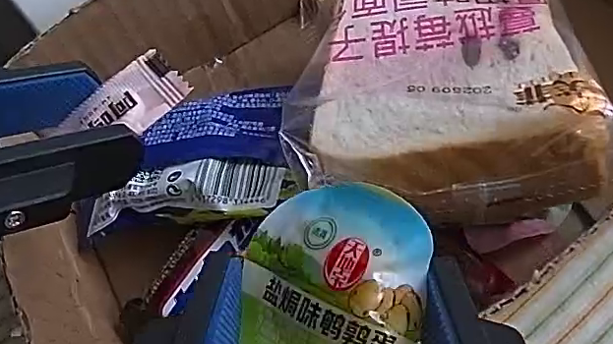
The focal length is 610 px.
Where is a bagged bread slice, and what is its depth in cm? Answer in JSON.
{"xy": [459, 88], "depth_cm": 15.9}
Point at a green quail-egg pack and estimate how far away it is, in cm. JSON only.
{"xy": [334, 305], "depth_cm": 10.7}
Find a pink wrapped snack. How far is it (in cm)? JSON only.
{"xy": [122, 102], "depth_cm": 15.4}
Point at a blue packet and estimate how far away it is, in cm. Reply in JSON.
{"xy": [223, 122], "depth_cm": 21.0}
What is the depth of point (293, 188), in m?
0.186
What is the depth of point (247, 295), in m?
0.117
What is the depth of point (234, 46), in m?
0.264
